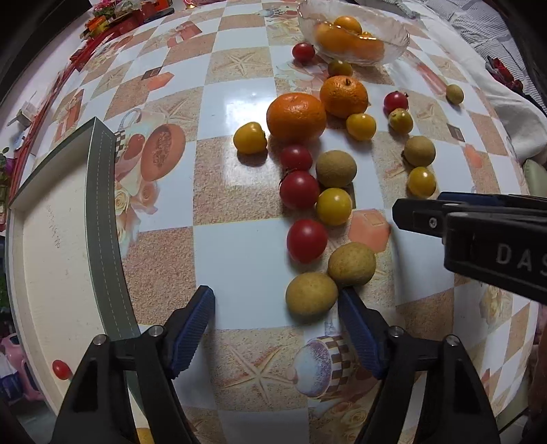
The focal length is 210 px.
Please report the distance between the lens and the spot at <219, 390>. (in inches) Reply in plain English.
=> Depth: 4.3 inches.
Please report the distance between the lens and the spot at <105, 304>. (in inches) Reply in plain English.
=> Depth: 3.8 inches.
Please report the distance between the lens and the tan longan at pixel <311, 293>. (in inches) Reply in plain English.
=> Depth: 3.9 inches.
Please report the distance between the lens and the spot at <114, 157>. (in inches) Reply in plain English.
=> Depth: 5.4 inches.
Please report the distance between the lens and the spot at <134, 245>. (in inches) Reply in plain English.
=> Depth: 5.0 inches.
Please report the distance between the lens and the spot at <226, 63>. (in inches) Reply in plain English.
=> Depth: 6.1 inches.
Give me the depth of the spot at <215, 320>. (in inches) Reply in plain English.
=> I'd estimate 4.6 inches.
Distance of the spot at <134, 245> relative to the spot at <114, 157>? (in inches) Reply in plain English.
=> About 3.5 inches apart.
